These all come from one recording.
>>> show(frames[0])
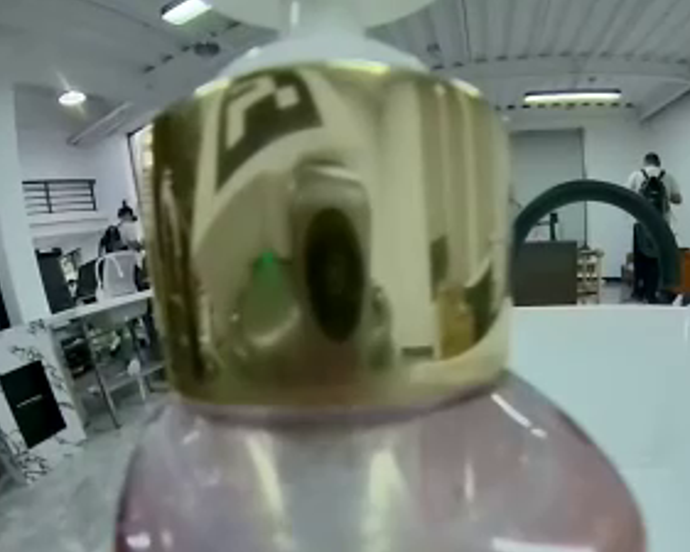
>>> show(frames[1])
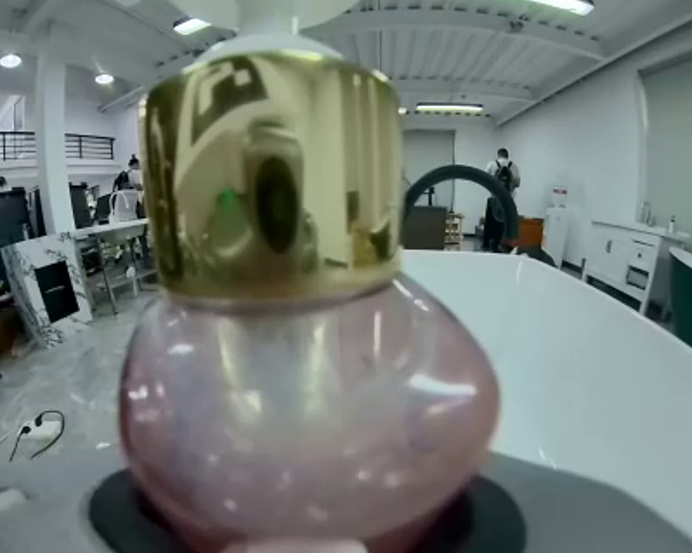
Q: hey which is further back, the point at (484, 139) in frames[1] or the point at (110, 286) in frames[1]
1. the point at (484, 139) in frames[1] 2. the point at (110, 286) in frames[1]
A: 1
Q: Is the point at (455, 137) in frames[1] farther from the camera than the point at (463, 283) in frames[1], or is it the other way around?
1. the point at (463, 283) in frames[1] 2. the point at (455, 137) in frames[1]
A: 2
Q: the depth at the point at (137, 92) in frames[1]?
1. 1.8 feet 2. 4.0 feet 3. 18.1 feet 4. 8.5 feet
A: 3
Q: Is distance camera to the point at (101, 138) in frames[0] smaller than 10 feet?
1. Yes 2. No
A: 2
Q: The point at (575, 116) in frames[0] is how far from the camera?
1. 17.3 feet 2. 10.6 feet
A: 1
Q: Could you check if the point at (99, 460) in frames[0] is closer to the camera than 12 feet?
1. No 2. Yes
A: 2
